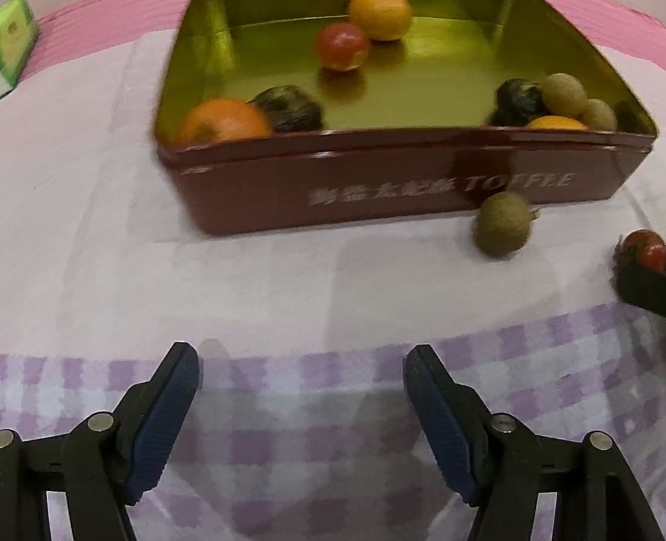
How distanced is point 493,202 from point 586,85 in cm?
13.5

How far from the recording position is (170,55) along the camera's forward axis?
0.126m

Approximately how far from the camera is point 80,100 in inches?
7.46

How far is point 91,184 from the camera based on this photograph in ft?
0.521

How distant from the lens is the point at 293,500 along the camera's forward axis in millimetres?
107

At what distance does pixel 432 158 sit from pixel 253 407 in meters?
0.106

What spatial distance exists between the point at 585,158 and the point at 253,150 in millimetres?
137

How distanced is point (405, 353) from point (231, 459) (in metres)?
0.072

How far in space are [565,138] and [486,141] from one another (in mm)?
39

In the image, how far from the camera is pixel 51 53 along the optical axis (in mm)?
227

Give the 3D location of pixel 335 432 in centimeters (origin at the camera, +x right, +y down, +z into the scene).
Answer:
(0.2, 5.6, 11.8)

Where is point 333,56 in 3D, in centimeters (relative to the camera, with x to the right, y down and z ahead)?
(0.2, -11.6, 17.6)

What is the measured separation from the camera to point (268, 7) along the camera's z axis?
205 millimetres

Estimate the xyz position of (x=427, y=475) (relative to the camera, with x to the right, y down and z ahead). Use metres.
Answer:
(0.035, 0.072, 0.112)

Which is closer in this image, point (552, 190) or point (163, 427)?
point (163, 427)

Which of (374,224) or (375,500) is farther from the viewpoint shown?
(374,224)

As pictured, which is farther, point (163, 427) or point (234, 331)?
point (234, 331)

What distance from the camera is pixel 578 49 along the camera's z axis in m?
0.162

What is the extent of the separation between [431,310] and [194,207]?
9.8 cm

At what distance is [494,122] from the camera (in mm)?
180

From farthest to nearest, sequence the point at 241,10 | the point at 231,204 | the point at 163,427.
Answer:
the point at 241,10
the point at 231,204
the point at 163,427

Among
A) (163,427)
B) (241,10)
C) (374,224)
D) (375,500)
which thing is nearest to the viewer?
(163,427)

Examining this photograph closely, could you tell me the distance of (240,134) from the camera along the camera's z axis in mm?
123
